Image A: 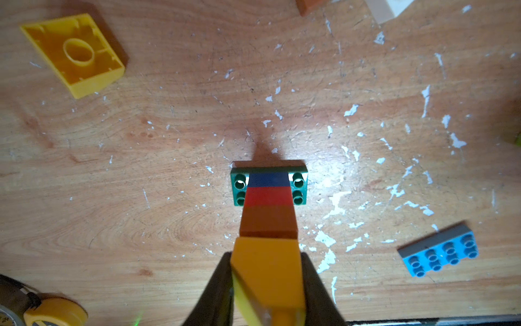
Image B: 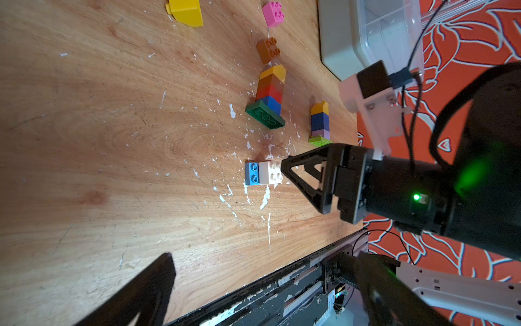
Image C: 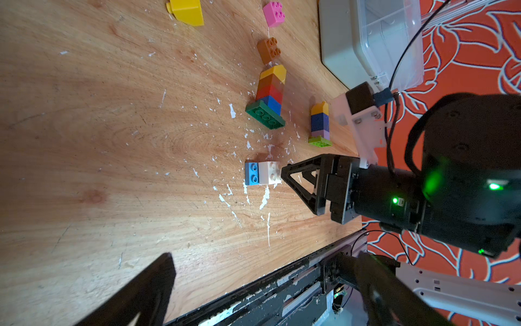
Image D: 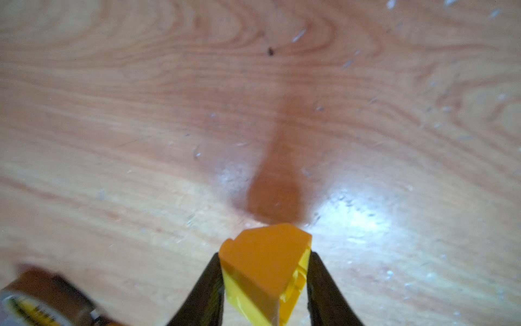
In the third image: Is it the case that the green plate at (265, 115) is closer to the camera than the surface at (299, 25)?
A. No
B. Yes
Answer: B.
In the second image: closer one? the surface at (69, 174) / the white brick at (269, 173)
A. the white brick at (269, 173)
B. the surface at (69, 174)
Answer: B.
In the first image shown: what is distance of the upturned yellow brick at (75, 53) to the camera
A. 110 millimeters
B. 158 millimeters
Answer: A.
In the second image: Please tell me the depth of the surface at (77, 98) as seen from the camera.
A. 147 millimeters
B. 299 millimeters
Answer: A.
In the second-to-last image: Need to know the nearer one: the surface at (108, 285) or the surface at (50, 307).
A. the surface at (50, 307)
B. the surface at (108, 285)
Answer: A.
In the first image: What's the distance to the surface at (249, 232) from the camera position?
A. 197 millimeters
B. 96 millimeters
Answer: B.
